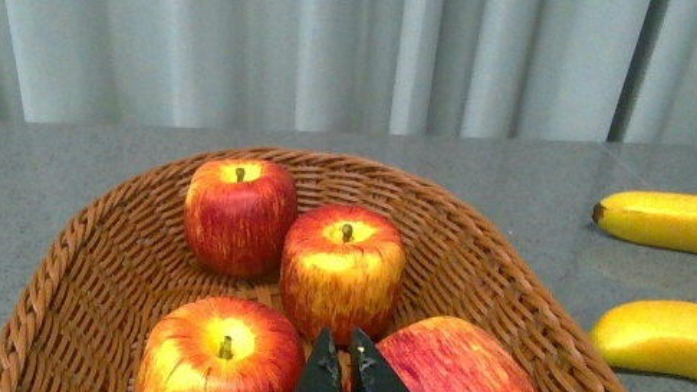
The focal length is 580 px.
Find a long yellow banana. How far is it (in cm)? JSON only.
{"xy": [668, 336], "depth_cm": 30.4}
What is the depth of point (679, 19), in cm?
56.6
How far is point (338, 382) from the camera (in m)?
0.081
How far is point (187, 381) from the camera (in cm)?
20.3
